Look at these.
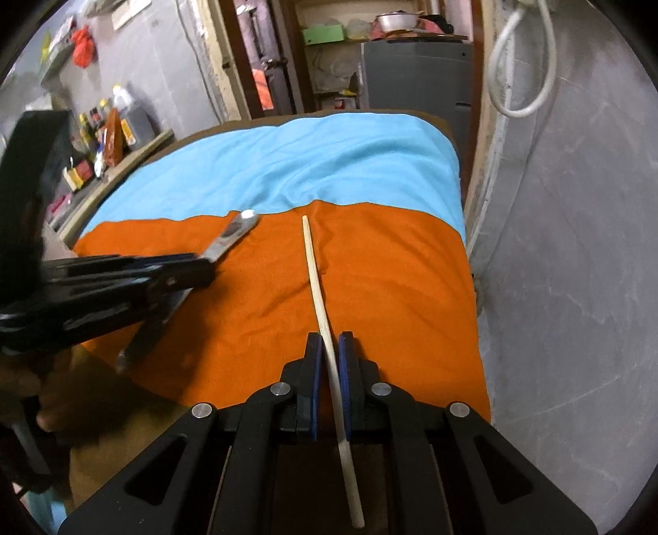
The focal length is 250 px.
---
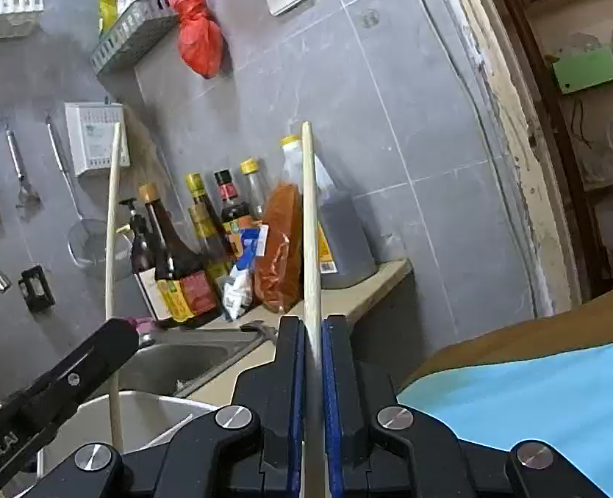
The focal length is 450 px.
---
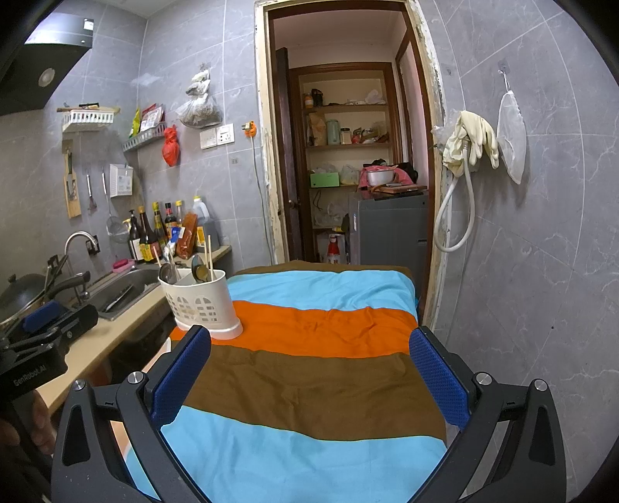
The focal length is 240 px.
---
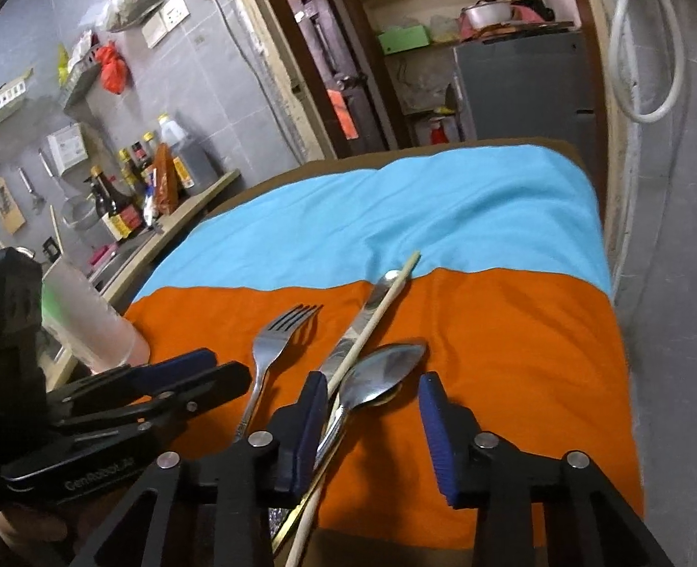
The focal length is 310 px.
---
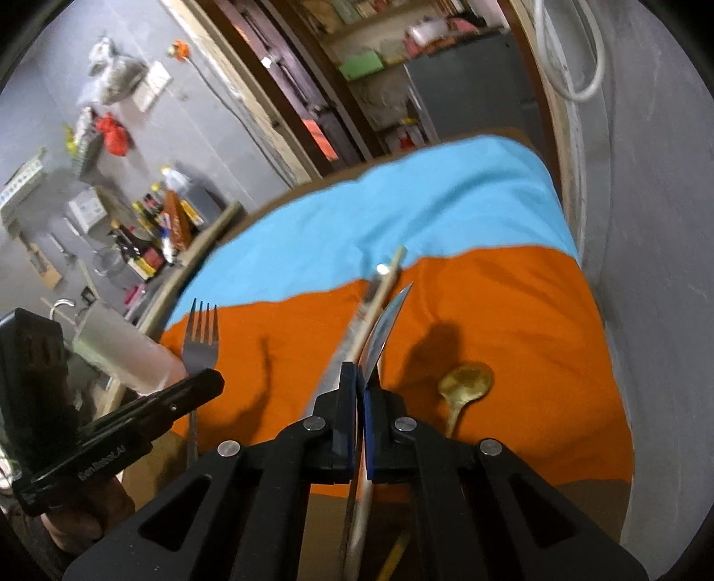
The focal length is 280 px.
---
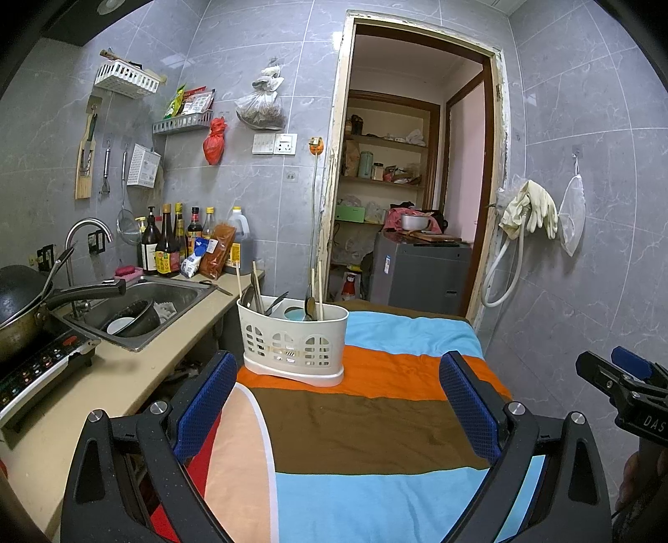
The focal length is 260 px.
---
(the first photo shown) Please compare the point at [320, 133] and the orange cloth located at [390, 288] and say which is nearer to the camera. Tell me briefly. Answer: Going with the orange cloth located at [390, 288].
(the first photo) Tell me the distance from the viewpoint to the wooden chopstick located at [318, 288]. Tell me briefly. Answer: 5.6 inches from the camera.
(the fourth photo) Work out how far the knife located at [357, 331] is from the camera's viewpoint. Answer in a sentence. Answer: Its depth is about 7.2 inches.
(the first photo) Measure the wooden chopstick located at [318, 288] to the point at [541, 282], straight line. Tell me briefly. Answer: Around 25.7 inches, point to point.
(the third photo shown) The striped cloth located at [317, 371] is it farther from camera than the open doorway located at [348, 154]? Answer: No.
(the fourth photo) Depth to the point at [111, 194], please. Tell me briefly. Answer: Looks like 28.0 inches.
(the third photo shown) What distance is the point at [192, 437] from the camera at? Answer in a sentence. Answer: That's 8.7 inches.
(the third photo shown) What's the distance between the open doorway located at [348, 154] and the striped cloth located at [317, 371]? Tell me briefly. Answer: roughly 82.5 inches
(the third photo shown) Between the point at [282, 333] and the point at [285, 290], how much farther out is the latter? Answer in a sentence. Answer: That's about 5.6 inches.
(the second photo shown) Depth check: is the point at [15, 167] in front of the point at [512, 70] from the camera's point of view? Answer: No.
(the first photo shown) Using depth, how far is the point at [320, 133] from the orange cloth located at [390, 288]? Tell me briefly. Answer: 7.3 inches or so.
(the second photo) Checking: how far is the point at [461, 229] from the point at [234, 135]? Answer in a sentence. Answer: I get 18.4 inches.
